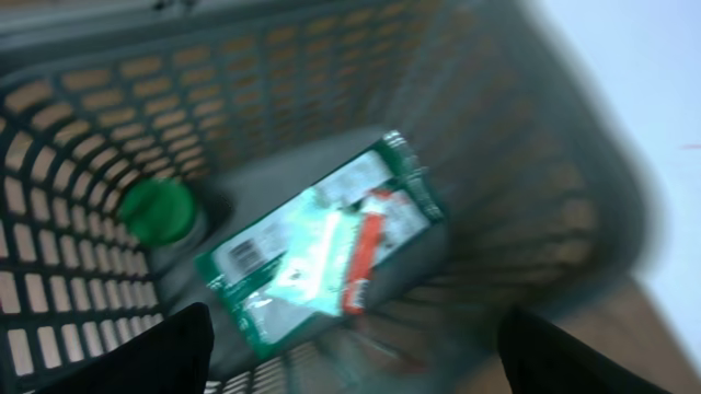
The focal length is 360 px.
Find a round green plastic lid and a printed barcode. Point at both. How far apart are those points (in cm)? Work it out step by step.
Round green plastic lid: pixel (157, 212), depth ≈ 35.0 cm
Printed barcode: pixel (246, 257), depth ≈ 41.8 cm
Difference in the image plane ≈ 8.9 cm
Depth difference = 41.8 − 35.0 = 6.8 cm
Straight-line distance = √(difference in the image plane² + depth difference²) = √(8.9² + 6.8²) = 11.2 cm
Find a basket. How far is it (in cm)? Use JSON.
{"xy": [183, 96], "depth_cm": 30.4}
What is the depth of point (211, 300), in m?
0.41
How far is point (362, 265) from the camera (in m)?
0.43
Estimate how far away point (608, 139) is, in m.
0.27
